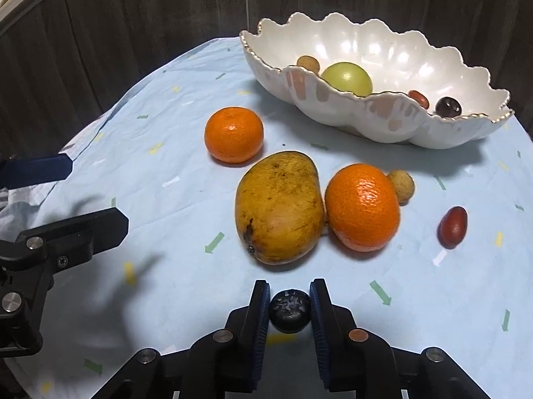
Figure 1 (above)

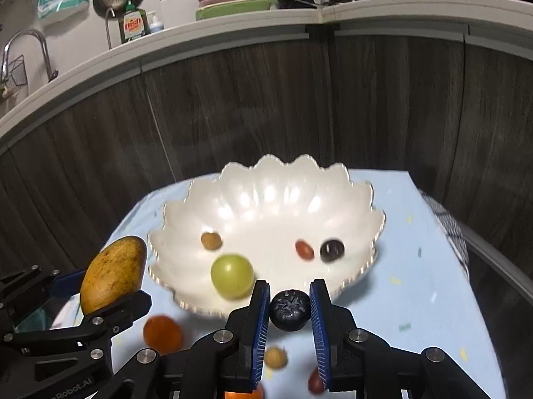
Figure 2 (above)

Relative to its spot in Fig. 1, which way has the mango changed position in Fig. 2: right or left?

Left

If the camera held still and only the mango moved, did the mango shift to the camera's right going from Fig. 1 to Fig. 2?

No

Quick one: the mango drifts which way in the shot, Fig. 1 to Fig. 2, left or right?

Left

